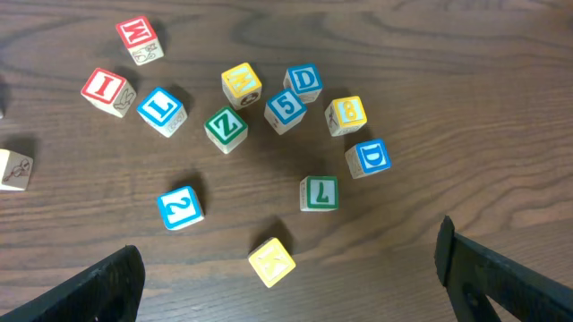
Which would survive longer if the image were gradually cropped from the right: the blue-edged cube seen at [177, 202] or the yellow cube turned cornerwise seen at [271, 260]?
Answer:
the blue-edged cube
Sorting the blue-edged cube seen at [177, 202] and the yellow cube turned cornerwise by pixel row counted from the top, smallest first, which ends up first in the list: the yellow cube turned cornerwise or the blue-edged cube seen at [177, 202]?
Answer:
the blue-edged cube
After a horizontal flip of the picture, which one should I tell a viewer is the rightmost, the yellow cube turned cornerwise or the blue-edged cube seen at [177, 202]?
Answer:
the blue-edged cube
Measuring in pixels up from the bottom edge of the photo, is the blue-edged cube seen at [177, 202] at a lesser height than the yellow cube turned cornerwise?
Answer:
no
